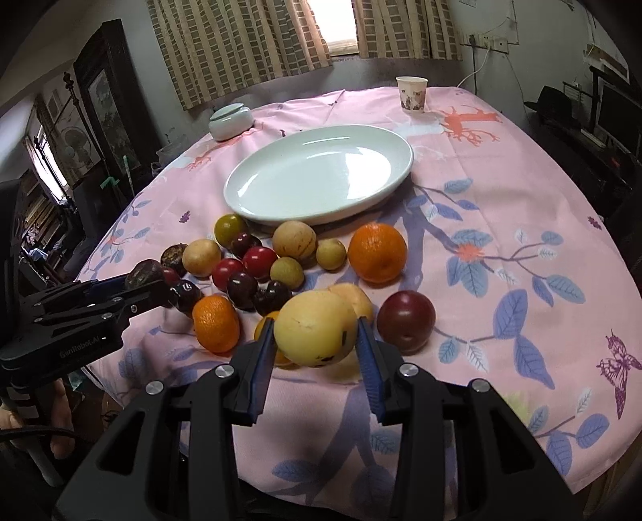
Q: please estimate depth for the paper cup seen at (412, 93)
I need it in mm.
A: approximately 413 mm
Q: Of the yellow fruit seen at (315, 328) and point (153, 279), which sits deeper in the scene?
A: point (153, 279)
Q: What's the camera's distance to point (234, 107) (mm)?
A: approximately 579 mm
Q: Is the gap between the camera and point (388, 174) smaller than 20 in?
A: yep
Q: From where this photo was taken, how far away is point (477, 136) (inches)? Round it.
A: approximately 12 in
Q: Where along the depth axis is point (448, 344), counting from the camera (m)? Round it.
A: approximately 0.15 m
